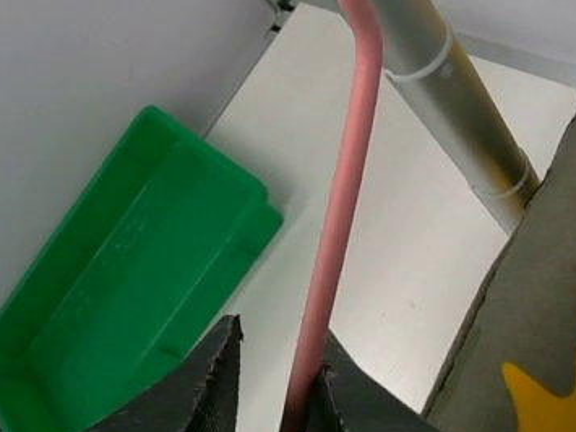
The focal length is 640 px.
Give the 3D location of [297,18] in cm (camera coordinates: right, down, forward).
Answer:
(1.1, -22.8, 74.5)

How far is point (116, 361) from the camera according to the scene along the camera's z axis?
68.3 cm

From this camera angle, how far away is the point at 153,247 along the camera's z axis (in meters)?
0.723

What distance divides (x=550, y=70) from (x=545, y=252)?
41.6cm

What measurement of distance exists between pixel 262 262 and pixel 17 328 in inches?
13.49

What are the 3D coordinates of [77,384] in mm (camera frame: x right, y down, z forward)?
(-237, 189, 704)

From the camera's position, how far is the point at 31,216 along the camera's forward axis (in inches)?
29.21

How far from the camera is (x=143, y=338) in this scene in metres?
0.672

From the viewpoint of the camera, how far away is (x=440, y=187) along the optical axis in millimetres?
546

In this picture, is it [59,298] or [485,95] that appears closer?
[485,95]

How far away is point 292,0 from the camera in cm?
78.8

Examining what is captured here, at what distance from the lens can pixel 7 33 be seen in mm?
643

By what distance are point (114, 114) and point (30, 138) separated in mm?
101

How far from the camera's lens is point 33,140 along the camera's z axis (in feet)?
2.311

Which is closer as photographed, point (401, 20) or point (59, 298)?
point (401, 20)

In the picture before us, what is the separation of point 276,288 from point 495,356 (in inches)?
17.45

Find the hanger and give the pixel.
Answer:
(349,168)

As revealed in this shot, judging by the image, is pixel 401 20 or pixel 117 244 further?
pixel 117 244
